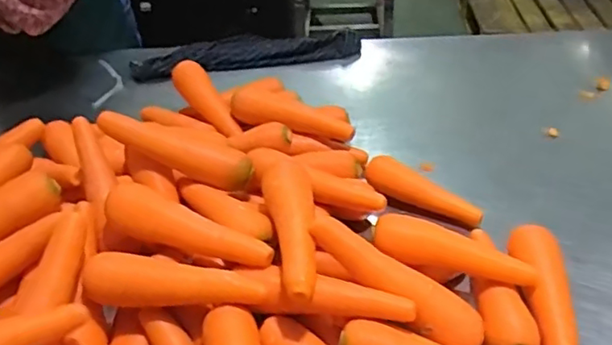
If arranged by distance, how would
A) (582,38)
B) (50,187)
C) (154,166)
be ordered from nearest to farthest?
1. (50,187)
2. (154,166)
3. (582,38)

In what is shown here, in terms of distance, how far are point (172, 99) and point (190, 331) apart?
0.61 metres

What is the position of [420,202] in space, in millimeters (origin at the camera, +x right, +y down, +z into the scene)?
(149, 39, 783)

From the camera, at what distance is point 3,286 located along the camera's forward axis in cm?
62.4

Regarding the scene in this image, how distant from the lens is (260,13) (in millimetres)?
2358

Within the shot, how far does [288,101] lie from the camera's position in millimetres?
917

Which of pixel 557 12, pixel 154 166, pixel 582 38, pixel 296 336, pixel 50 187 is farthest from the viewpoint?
pixel 557 12

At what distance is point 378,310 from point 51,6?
29.18 inches

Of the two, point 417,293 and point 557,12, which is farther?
point 557,12

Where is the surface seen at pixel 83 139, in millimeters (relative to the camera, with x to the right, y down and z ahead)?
(-265, -39, 718)

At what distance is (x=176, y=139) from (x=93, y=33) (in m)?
0.60

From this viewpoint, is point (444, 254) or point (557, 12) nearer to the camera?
point (444, 254)

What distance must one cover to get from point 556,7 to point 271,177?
2258 mm

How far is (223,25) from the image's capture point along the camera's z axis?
7.859 feet

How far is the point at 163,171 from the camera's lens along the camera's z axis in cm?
75.1

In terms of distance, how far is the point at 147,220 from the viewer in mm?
609

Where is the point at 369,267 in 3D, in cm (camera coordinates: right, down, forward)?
(6.3, 9.5, 60.4)

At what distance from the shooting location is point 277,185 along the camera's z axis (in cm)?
67.2

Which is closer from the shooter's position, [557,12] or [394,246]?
[394,246]

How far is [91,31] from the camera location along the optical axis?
3.943ft

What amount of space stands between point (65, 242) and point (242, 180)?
224 millimetres

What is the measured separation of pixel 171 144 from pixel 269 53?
17.89 inches

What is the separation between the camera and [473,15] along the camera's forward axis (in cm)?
268.7
